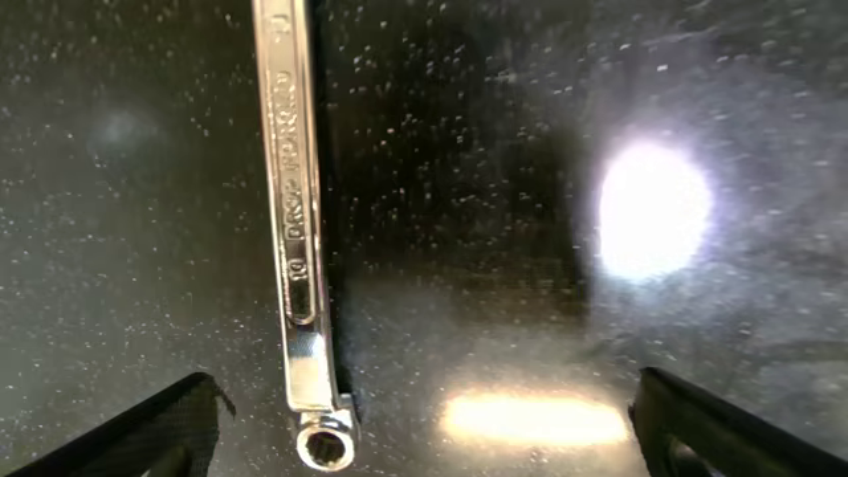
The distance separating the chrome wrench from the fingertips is 1.8 inches.
